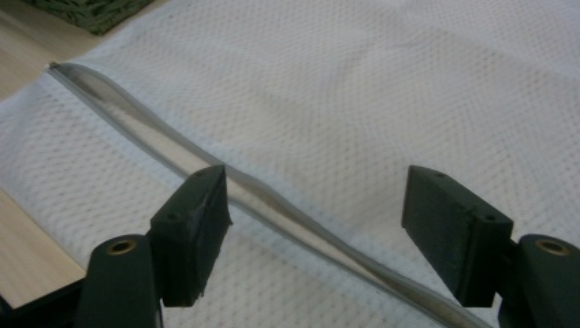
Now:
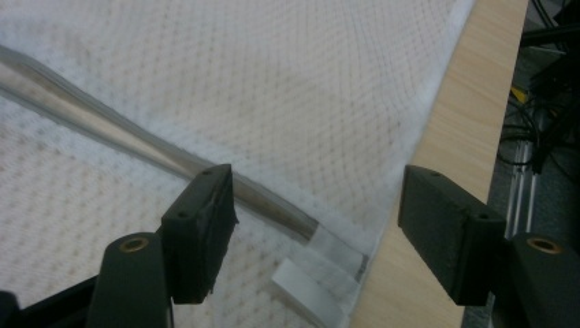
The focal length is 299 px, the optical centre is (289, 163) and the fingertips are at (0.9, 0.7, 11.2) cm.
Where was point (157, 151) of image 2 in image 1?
[359, 265]
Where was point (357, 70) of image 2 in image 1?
[524, 189]
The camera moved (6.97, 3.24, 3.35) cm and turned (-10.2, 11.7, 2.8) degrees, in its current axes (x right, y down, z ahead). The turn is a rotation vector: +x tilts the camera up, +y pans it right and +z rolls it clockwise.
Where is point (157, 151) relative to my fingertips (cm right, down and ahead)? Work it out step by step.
In image 1: (359, 265)
Lens distortion: small
Corrected for the turn = (359, 265) rotated by (10.2, -11.7, -2.8) degrees = (298, 205)
Disparity in x = 298 - 157 = 141 px
Pixels from centre = 298 - 289 = 9 px
Depth = (focal length · move right - pixels from centre · move ahead) / disparity = (299 · 6.97 - 9 · 3.35) / 141 = (2084.03 - 30.15) / 141 = 2053.88 / 141 = 14.6 cm
Right of the camera = (x - centre x) · depth / focal length = (157 - 289) · 14.6 / 299 = -6.4 cm
Down from the camera = (y - centre y) · depth / focal length = (151 - 163) · 14.6 / 299 = -0.6 cm
Offset = (right, down, depth) - fingertips = (-6.4, -0.6, 14.6) - (0.9, 0.7, 11.2) = (-7.3, -1.3, 3.4) cm
If I closed now, would that point be between the fingertips? no
